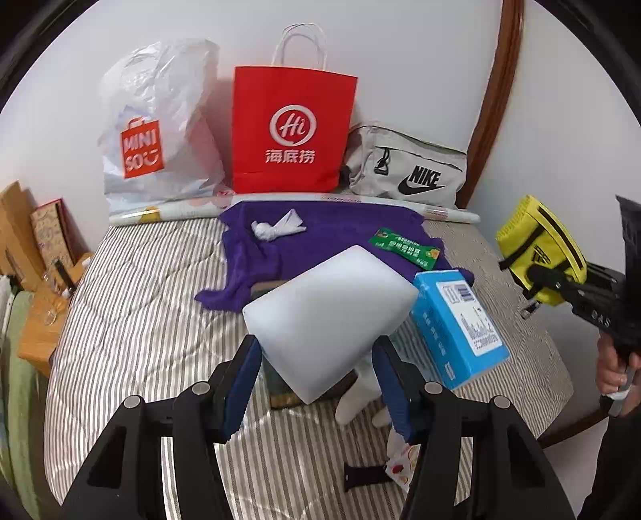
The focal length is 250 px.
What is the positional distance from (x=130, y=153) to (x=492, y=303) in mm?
717

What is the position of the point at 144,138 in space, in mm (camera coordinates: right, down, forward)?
(-282, -228, 279)

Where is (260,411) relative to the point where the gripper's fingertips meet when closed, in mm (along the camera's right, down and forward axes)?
(-57, 101, 89)

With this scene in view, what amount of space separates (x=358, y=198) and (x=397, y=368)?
1.444 ft

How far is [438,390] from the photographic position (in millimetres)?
69

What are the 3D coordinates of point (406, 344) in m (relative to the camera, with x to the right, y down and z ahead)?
(0.119, 0.089, 0.303)

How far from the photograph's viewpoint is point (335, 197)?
0.461 m

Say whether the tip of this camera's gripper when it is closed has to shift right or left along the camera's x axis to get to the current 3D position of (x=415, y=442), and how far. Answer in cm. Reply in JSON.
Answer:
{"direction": "right", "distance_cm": 3.0}

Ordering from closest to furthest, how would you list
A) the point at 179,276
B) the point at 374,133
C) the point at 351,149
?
1. the point at 179,276
2. the point at 374,133
3. the point at 351,149

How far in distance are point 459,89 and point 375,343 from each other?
789 millimetres

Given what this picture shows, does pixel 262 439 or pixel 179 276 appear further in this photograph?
pixel 179 276

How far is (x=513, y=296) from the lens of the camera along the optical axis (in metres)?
0.417

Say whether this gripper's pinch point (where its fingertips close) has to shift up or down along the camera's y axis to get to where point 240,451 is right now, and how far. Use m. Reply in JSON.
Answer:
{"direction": "down", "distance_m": 0.134}

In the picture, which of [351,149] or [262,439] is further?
[351,149]

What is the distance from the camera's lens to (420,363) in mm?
284

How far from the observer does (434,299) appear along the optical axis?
0.286 meters

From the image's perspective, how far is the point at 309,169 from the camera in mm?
474

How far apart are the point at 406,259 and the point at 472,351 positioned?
215 mm

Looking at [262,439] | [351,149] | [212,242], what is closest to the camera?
[262,439]

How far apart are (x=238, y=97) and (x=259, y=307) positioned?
41.3 centimetres

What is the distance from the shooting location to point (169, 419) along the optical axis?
0.198 feet

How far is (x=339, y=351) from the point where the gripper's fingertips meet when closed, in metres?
0.029

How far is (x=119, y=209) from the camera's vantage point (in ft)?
1.146

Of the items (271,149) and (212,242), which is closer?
(212,242)

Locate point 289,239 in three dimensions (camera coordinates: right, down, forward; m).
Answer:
(-0.045, -0.064, 0.398)

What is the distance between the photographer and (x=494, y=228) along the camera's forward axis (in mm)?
634

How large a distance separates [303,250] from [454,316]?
242 mm
